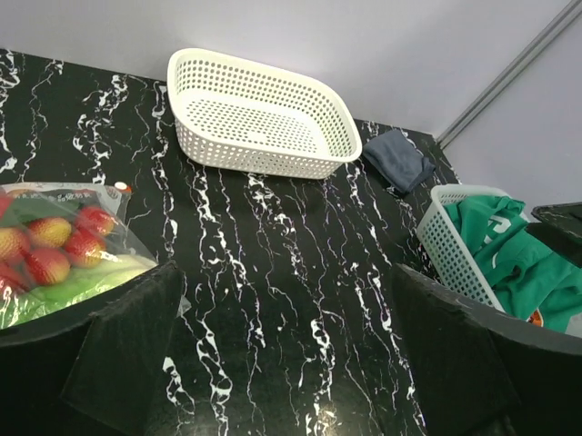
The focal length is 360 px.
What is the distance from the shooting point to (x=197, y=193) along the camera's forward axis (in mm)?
566

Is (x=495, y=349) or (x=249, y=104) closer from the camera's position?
(x=495, y=349)

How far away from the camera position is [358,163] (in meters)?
0.80

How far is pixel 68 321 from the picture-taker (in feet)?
0.26

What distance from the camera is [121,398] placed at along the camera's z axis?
0.316 ft

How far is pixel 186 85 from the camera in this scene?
66.7cm

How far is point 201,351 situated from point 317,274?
8.65 inches

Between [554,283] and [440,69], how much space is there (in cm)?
53.7

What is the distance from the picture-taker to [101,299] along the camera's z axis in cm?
9.7

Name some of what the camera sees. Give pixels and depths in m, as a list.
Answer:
- small red-orange slider (121,187): 0.497 m
- zip-top bag (64,272): 0.330 m

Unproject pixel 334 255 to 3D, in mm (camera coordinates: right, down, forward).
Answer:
(72, 59, 610)

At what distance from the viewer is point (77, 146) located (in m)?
0.52

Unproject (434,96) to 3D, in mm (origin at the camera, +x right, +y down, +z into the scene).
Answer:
(369, -324, 915)

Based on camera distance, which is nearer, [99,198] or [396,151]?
[99,198]

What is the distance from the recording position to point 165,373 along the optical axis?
1.322 ft

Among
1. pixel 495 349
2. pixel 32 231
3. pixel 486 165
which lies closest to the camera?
pixel 495 349

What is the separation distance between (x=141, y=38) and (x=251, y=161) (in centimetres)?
29.5

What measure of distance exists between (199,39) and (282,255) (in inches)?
16.61
